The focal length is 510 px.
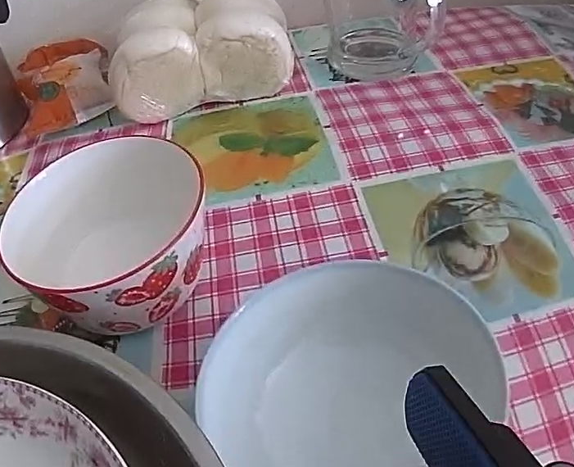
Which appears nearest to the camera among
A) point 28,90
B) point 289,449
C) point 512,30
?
point 289,449

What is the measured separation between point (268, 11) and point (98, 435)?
1.150 ft

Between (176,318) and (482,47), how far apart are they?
1.232ft

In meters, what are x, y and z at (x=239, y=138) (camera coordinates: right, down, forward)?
(-0.034, -0.070, 0.366)

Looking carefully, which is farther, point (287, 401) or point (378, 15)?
point (378, 15)

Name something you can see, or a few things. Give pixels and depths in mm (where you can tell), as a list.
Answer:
- metal tray (183, 428): 164 mm
- strawberry bowl (101, 239): 304 mm
- glass mug (372, 10)

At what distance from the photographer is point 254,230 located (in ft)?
1.003

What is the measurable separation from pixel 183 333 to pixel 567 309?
21.0 cm

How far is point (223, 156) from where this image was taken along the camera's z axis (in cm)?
35.5

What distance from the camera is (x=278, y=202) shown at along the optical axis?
32.0 centimetres

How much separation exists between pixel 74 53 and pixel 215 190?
247mm

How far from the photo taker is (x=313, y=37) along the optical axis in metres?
0.484

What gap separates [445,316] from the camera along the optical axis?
0.196 meters

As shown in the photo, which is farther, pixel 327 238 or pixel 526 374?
pixel 327 238

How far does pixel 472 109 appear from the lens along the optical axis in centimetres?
36.7

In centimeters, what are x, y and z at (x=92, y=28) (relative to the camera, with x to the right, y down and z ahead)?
(-21.0, -23.1, 49.7)

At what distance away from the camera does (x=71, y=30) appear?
49.4 cm

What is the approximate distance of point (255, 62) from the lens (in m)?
0.379
